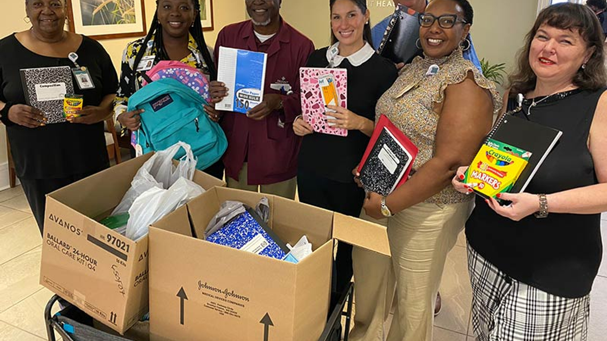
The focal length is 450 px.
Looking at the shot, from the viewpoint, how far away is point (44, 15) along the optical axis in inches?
77.3

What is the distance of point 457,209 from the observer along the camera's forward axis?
1.56m

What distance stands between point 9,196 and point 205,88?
271 centimetres

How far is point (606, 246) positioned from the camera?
3219 mm

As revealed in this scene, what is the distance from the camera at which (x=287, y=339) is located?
0.98 meters

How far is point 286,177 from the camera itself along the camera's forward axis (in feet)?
7.03

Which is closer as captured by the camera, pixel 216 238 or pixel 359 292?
pixel 216 238

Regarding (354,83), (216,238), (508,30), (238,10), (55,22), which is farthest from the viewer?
(238,10)

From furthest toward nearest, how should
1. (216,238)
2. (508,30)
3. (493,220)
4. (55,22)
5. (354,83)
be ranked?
(508,30)
(55,22)
(354,83)
(493,220)
(216,238)

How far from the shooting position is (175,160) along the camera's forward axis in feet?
4.89

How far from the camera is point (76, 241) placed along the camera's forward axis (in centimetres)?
111

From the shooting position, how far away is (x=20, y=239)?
2.99 meters

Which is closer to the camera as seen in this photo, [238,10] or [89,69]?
[89,69]

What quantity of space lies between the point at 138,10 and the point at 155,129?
133 inches

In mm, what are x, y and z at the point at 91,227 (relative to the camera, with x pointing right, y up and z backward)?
(-500, -135, -1068)

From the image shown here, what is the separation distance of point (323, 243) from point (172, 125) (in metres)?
0.97

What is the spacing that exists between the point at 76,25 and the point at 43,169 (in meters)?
2.57

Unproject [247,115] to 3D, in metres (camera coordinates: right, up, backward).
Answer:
(-0.24, 0.23, -1.92)

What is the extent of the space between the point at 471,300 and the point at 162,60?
1987 mm

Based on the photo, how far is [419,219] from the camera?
1.57 meters

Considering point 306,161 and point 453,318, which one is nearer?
point 306,161

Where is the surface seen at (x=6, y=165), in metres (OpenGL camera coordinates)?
(-2.55, 0.04, -3.89)

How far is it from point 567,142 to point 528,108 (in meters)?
0.15
